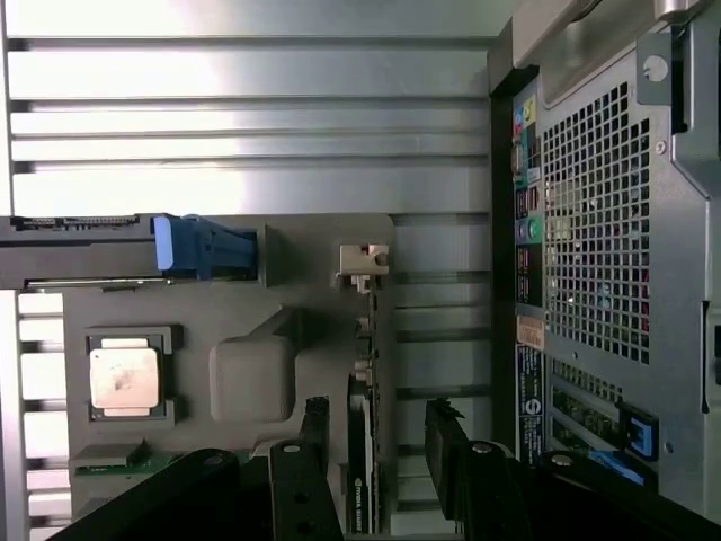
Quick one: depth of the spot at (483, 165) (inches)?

12.0 inches

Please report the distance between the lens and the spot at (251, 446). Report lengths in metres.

0.298 metres

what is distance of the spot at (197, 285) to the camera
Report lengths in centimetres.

29.3 centimetres

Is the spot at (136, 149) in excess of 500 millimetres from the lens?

No

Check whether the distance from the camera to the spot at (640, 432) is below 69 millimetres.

No

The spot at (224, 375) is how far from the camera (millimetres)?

156 millimetres

